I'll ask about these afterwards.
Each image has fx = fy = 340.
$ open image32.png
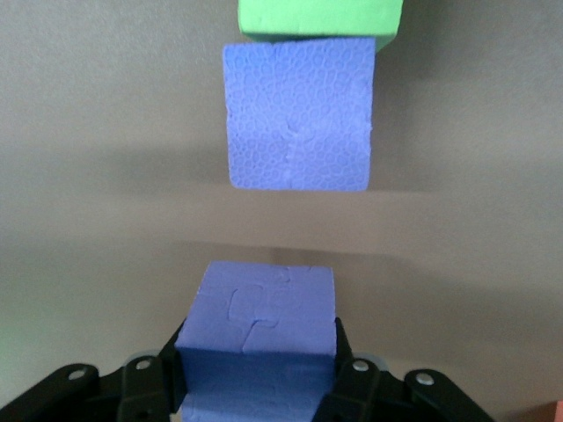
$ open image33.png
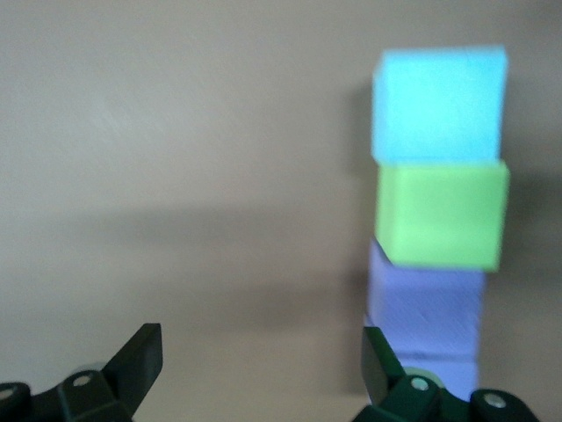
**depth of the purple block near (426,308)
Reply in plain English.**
Roughly 20.7 cm from the viewpoint.

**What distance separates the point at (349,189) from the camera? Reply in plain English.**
It's 25.8 cm away.

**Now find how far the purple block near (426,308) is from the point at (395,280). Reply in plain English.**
That's roughly 2.6 cm.

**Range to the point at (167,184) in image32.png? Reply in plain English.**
About 21.6 cm.

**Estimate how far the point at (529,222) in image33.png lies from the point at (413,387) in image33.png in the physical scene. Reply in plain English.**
Estimated: 20.3 cm.

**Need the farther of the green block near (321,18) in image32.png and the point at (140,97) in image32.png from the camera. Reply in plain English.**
I'd go with the point at (140,97) in image32.png.

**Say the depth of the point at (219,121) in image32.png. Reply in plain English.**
19.8 cm or so.

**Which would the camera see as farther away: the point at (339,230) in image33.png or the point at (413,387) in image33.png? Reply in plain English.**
The point at (339,230) in image33.png is further.

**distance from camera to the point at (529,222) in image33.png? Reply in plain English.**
Somewhere near 24.4 cm.

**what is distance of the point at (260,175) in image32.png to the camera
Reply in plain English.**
Its depth is about 14.5 cm.

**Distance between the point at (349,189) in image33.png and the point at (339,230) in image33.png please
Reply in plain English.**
approx 3.3 cm

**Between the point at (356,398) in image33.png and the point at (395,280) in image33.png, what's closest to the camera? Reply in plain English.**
The point at (395,280) in image33.png is nearer.

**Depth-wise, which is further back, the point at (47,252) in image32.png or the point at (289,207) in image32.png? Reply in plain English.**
The point at (47,252) in image32.png is the more distant one.

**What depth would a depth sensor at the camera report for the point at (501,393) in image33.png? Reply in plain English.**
Its depth is about 9.8 cm.

